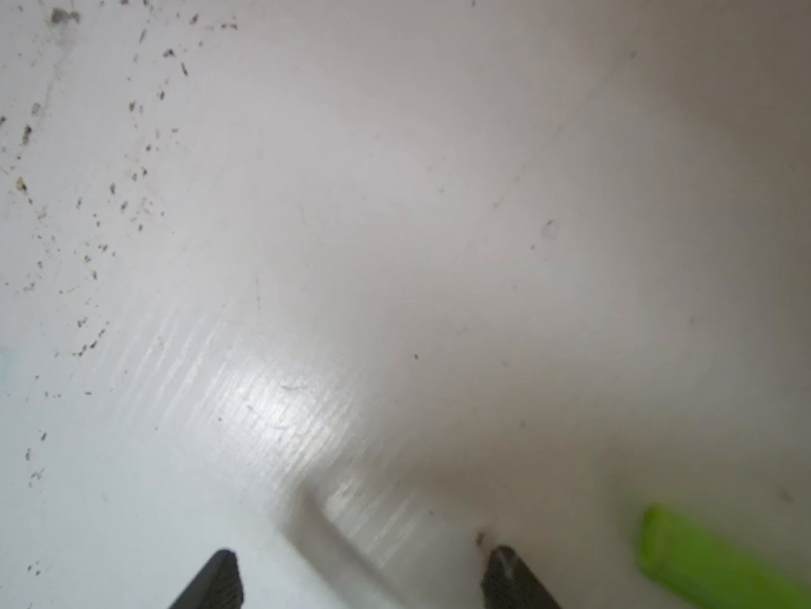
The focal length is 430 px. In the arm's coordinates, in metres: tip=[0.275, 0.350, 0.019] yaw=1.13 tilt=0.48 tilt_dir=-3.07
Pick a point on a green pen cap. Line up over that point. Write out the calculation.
Green pen cap: at (763, 607)
Going straight down, the gripper lands at: (370, 546)
Error right in the image ≈ 0.075 m
Error up in the image ≈ 0.005 m, ignoring height (the point only appears below the landing spot because of the viewpoint)
Image right, in the arm's axes = (cos(yaw), sin(yaw)) = (cos(1.13), sin(1.13)) = (0.427, 0.904)
Image up, in the arm's axes = (-sin(yaw), cos(yaw)) = (-0.904, 0.427)
Move = error right × image right + error up × image up = 0.075 × (0.427, 0.904) + 0.005 × (-0.904, 0.427) = (0.028, 0.070) m
Target = tip + move = (0.275, 0.350) + (0.028, 0.070) = (0.303, 0.420) m
Distance to move = √(0.028² + 0.070²) = 0.075 m
Already lined up (within 0.02 m)? 0.075 ≥ 0.02, so no
